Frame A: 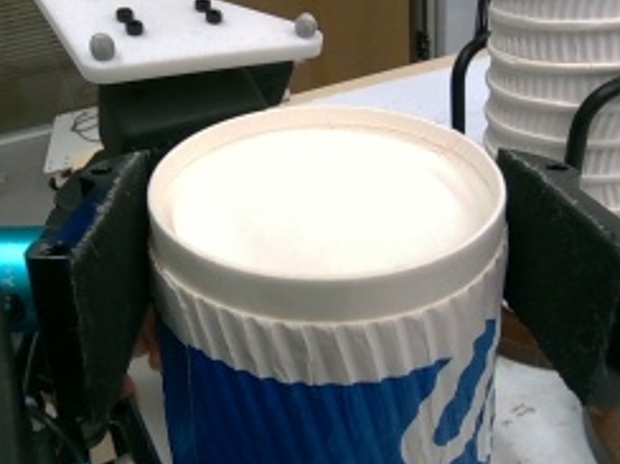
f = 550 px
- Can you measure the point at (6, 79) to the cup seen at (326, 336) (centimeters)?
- About 249.6 centimetres
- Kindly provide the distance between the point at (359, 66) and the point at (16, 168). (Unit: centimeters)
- About 138.2 centimetres
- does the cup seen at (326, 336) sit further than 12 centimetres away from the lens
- No
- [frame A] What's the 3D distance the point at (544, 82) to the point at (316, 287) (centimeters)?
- About 17.1 centimetres
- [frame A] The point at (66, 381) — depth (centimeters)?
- About 7.6 centimetres
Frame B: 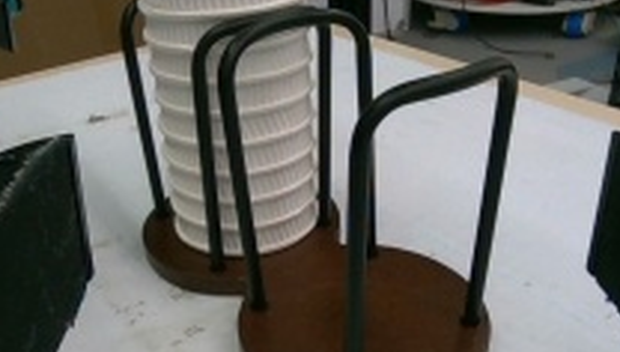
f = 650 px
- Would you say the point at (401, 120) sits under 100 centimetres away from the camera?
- Yes
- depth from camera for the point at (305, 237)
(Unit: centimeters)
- About 33.2 centimetres
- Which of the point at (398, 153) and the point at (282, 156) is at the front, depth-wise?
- The point at (282, 156)
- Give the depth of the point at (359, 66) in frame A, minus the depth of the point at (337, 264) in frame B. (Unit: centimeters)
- 166.0 centimetres
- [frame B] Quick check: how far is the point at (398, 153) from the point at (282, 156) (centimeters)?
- About 15.6 centimetres
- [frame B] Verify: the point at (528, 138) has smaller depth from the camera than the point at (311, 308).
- No
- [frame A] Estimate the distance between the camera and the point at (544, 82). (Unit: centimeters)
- About 20.7 centimetres
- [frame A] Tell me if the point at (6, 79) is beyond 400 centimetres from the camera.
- No
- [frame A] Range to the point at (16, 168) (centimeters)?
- About 210.7 centimetres
